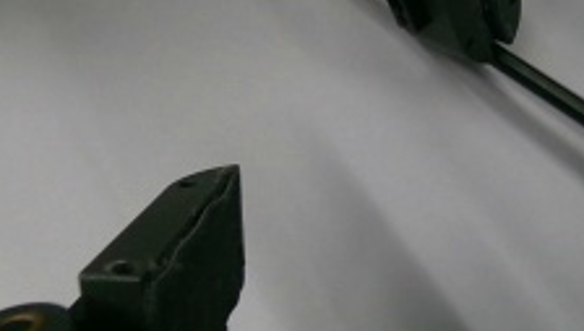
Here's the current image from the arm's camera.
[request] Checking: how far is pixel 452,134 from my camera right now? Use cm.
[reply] 15.1 cm
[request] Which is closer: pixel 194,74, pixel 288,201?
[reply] pixel 288,201
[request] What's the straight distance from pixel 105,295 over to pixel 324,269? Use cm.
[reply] 8.3 cm
